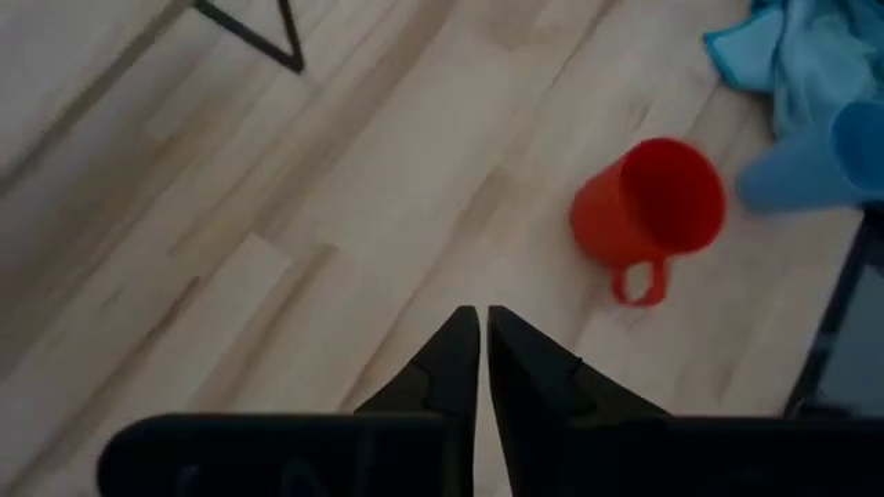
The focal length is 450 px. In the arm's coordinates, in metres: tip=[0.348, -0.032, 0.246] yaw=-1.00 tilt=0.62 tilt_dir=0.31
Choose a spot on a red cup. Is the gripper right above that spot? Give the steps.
Red cup: pixel (649, 207)
Spot straight below the gripper: (399, 353)
Offset right in the picture ≈ 0.210 m
Offset up in the picture ≈ 0.124 m
Picture right, in the arm's axes = (cos(yaw), sin(yaw)) = (cos(-1.00), sin(-1.00)) = (0.540, -0.841)
Picture up, in the arm's axes = (-sin(yaw), cos(yaw)) = (0.841, 0.540)
Move = offset right × picture right + offset up × picture up = 0.210 × (0.540, -0.841) + 0.124 × (0.841, 0.540) = (0.218, -0.110) m
Target = tip + move = (0.348, -0.032) + (0.218, -0.110) = (0.566, -0.142) m
Distance to move = √(0.218² + (-0.110)²) = 0.244 m
Lined up (within 0.02 m)? 0.244 ≥ 0.02, so no
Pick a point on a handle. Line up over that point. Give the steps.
Handle: pixel (655, 294)
Spot straight below the gripper: (399, 353)
Offset right in the picture ≈ 0.169 m
Offset up in the picture ≈ 0.040 m
Picture right, in the arm's axes = (cos(yaw), sin(yaw)) = (cos(-1.00), sin(-1.00)) = (0.540, -0.841)
Picture up, in the arm's axes = (-sin(yaw), cos(yaw)) = (0.841, 0.540)
Move = offset right × picture right + offset up × picture up = 0.169 × (0.540, -0.841) + 0.040 × (0.841, 0.540) = (0.125, -0.121) m
Target = tip + move = (0.348, -0.032) + (0.125, -0.121) = (0.473, -0.153) m
Distance to move = √(0.125² + (-0.121)²) = 0.174 m
Lined up before moving (within 0.02 m)? 0.174 ≥ 0.02, so no
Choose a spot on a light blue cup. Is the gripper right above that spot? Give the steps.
Light blue cup: pixel (818, 171)
Spot straight below the gripper: (399, 353)
Offset right in the picture ≈ 0.311 m
Offset up in the picture ≈ 0.136 m
Picture right, in the arm's axes = (cos(yaw), sin(yaw)) = (cos(-1.00), sin(-1.00)) = (0.540, -0.841)
Picture up, in the arm's axes = (-sin(yaw), cos(yaw)) = (0.841, 0.540)
Move = offset right × picture right + offset up × picture up = 0.311 × (0.540, -0.841) + 0.136 × (0.841, 0.540) = (0.282, -0.188) m
Target = tip + move = (0.348, -0.032) + (0.282, -0.188) = (0.630, -0.220) m
Distance to move = √(0.282² + (-0.188)²) = 0.339 m
Lined up (within 0.02 m)? 0.339 ≥ 0.02, so no
